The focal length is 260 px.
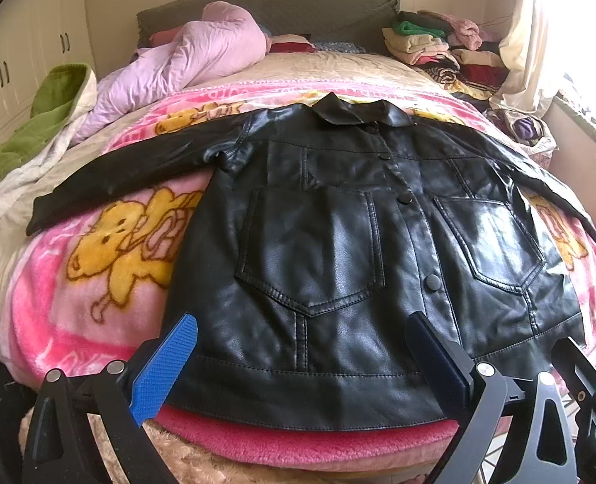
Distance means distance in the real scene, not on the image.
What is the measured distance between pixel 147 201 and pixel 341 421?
0.34m

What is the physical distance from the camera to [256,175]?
1.021ft

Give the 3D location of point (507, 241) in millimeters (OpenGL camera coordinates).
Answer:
(255, 2, -234)

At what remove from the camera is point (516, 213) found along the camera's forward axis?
0.866ft

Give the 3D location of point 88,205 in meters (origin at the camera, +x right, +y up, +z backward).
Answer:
(-0.324, 0.058, -0.295)

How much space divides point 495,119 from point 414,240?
163.2 centimetres

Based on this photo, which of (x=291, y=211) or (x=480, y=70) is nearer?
(x=291, y=211)

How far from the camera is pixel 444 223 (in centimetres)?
25.5

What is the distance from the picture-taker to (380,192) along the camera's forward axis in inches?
11.30

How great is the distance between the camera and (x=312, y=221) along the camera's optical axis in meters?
0.25

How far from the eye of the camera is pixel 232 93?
1.986ft

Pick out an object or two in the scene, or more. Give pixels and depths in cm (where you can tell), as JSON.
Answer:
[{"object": "lilac quilt", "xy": [184, 64], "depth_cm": 69.4}, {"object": "pink cartoon blanket", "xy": [93, 271], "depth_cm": 20.8}, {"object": "black leather jacket", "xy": [341, 246], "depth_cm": 23.1}, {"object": "beige fuzzy rug", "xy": [259, 482]}]

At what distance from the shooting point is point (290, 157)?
335 millimetres

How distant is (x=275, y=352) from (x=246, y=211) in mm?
145

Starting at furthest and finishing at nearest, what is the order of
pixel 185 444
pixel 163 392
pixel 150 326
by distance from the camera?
1. pixel 150 326
2. pixel 185 444
3. pixel 163 392

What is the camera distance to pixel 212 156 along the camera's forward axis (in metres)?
0.32

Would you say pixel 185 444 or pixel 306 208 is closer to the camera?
pixel 185 444

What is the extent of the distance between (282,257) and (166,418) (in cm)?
16.9
